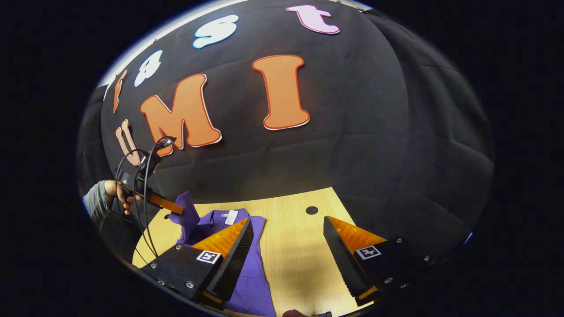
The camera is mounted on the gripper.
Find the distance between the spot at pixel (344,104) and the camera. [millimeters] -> 445 mm
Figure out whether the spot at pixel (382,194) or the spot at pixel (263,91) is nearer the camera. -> the spot at pixel (263,91)
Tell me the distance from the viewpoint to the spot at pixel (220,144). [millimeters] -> 480 mm
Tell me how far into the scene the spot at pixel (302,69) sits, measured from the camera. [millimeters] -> 360 mm
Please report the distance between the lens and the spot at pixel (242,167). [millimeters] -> 559 mm
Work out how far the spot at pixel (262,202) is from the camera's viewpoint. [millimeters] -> 686 mm
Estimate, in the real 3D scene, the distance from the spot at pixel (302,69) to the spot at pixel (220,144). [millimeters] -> 412 mm
